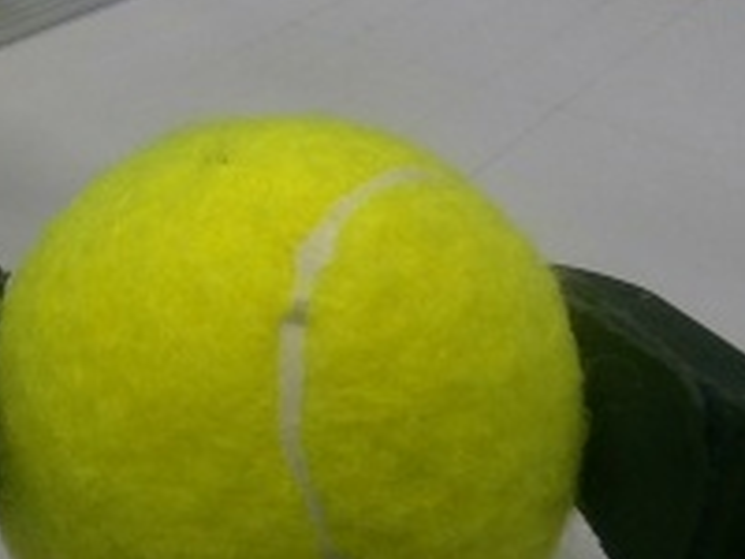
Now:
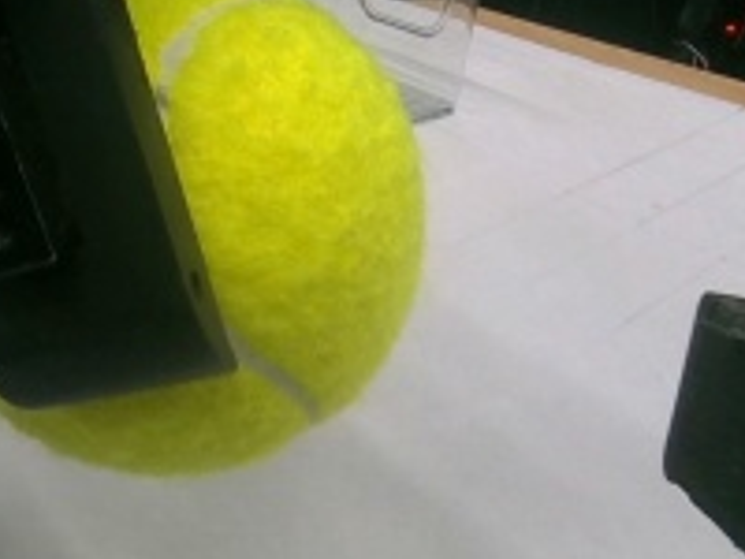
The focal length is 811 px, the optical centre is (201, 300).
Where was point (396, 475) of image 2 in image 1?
hidden
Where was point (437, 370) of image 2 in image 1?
hidden
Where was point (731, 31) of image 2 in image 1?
out of view
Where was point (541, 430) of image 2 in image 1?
hidden
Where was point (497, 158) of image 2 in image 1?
[240, 3]
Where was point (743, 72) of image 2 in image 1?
out of view
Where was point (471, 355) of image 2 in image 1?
hidden
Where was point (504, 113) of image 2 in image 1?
out of view
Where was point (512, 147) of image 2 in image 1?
out of view
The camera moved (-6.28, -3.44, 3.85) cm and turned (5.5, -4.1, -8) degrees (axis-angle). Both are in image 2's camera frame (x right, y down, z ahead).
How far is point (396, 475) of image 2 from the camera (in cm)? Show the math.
Match in image 1: hidden, so can't triangulate
Depth by eye ≈ 19.1 cm
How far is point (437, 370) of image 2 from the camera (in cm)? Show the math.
Match in image 1: hidden, so can't triangulate
Depth by eye ≈ 22.2 cm
